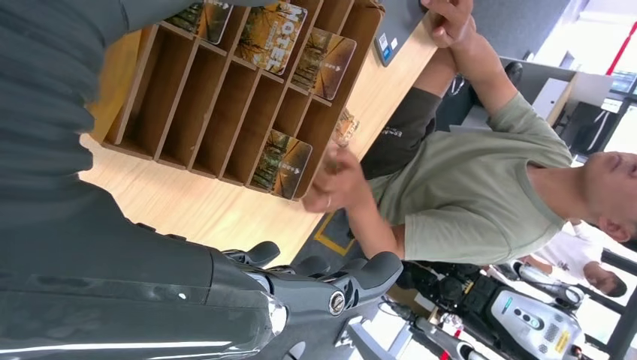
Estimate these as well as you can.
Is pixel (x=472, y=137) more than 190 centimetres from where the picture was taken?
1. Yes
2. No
2. No
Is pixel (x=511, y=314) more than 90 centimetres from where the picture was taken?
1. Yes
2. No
1. Yes
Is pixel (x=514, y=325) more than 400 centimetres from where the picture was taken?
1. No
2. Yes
1. No
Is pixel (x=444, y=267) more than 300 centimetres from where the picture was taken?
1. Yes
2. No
2. No
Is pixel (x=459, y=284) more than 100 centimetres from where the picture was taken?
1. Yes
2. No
1. Yes
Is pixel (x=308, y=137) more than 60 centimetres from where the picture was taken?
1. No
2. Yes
1. No
